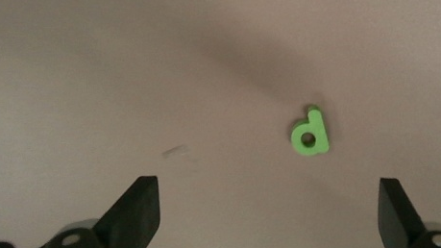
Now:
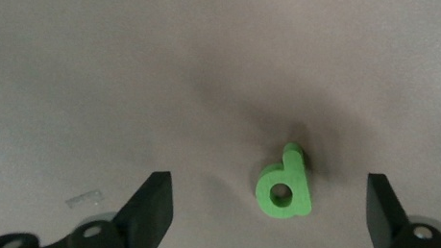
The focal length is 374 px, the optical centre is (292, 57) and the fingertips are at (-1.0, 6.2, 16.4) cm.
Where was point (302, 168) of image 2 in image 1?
[321, 121]
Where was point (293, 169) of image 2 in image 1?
[315, 122]
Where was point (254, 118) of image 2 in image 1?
[282, 87]
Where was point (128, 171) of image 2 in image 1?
[201, 128]
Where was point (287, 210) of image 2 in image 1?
[313, 150]
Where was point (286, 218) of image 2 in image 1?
[312, 155]
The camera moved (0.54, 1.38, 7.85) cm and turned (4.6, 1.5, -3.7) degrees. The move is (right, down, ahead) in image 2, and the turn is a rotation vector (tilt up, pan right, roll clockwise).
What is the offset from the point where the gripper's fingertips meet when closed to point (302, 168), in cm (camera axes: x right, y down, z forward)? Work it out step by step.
In image 1: (321, 121)
Lens distortion: small, but there's too little parallax to triangulate reliably
Estimated depth ≈ 16.2 cm
Right of the camera = (x - centre x) × depth / focal length = (302 - 292) × 16.2 / 374 = 0.4 cm
Down from the camera = (y - centre y) × depth / focal length = (168 - 57) × 16.2 / 374 = 4.8 cm
From the fingertips = (right, down, depth) - fingertips = (0.4, 4.8, 16.2) - (-1.0, 6.2, 16.4) = (1.4, -1.4, -0.2) cm
Is that point where the fingertips would close? maybe
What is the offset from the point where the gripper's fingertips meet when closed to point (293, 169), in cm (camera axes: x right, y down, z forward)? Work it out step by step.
In image 1: (315, 122)
Lens distortion: small
Without the rotation = (315, 122) rotated by (-4.6, -1.5, 3.7) degrees = (300, 154)
Parallax in y = 154 - 169 = -15 px
Pixels from centre = 154 - 57 = 97 px
Depth = (focal length × move down - pixels from centre × move ahead) / parallax = (374 × 1.38 - 97 × 7.85) / (-15) = (516.12 - 761.45) / (-15) = -245.33 / (-15) = 16.4 cm
Right of the camera = (x - centre x) × depth / focal length = (293 - 292) × 16.4 / 374 = 0.0 cm
Down from the camera = (y - centre y) × depth / focal length = (169 - 57) × 16.4 / 374 = 4.9 cm
From the fingertips = (right, down, depth) - fingertips = (0.0, 4.9, 16.4) - (-1.0, 6.2, 16.4) = (1.0, -1.3, 0.0) cm
Is that point where the fingertips would close? maybe
